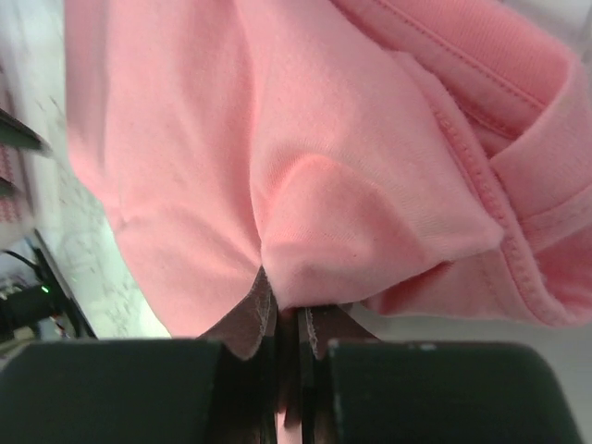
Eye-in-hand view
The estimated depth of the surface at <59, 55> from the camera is 298 millimetres.
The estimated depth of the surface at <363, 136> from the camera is 90 millimetres.
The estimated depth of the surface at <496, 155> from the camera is 89 millimetres.
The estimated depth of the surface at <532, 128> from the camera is 83 millimetres.
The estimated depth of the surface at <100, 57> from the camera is 173 millimetres.
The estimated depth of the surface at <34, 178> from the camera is 507 millimetres.
